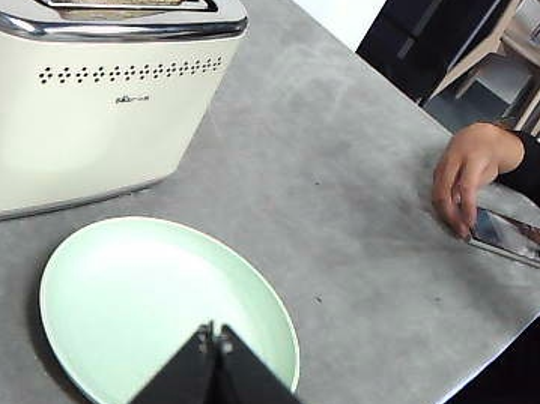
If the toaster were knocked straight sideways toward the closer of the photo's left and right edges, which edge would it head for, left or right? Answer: Left
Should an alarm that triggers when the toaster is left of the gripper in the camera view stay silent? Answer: No
